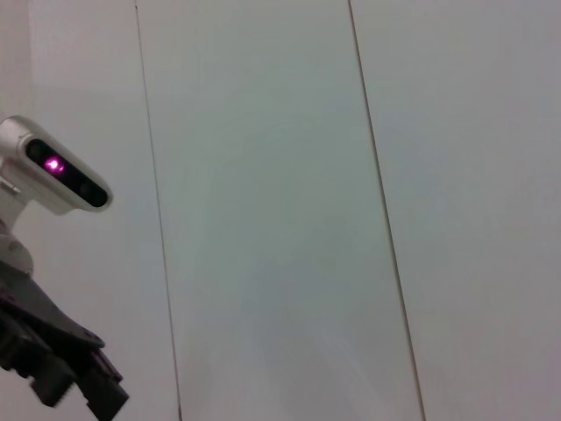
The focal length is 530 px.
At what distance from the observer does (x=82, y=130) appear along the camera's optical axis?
78.5cm

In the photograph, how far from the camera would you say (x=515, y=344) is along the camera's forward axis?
1.351 ft

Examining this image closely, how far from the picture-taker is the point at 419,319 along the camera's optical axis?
45.8cm

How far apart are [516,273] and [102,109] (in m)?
0.586

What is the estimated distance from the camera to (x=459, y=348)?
43.8 centimetres

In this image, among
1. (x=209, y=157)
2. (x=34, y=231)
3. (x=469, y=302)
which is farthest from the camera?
(x=34, y=231)

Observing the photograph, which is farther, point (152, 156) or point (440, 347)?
point (152, 156)

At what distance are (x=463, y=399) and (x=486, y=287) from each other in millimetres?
94

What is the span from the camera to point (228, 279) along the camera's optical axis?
594mm

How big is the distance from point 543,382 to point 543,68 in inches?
9.29

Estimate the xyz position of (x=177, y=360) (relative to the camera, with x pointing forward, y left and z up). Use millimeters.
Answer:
(645, 132, -179)

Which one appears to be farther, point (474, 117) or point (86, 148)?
point (86, 148)

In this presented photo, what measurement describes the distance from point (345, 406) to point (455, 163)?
0.244 m

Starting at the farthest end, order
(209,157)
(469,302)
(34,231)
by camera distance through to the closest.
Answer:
1. (34,231)
2. (209,157)
3. (469,302)

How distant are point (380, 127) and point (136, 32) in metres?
0.396

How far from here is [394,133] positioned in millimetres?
474

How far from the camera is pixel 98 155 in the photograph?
76.0 centimetres

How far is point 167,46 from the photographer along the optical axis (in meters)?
0.666

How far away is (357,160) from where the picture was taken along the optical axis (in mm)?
495

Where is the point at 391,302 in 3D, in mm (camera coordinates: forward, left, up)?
(473, -93, -80)

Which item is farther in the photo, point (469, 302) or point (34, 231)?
point (34, 231)

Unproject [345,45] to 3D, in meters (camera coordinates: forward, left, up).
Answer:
(0.505, -0.056, 0.158)

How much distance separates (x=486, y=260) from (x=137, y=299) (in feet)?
1.489
